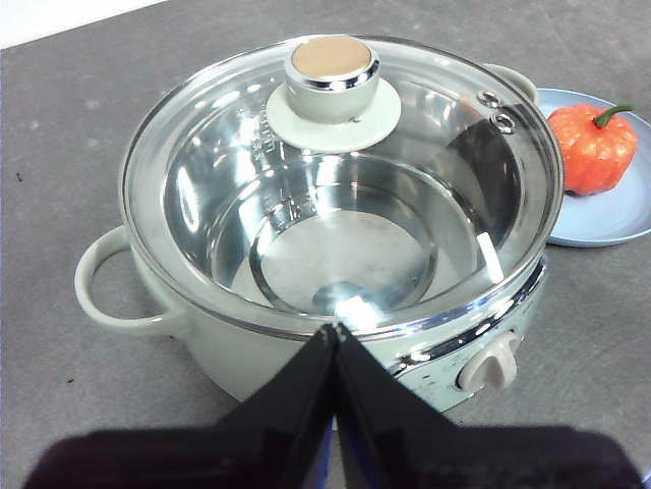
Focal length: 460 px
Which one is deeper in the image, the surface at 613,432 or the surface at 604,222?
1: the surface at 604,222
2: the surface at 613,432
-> 1
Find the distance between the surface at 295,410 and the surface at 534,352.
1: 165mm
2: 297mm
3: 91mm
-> 2
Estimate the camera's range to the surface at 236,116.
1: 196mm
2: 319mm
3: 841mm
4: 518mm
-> 2
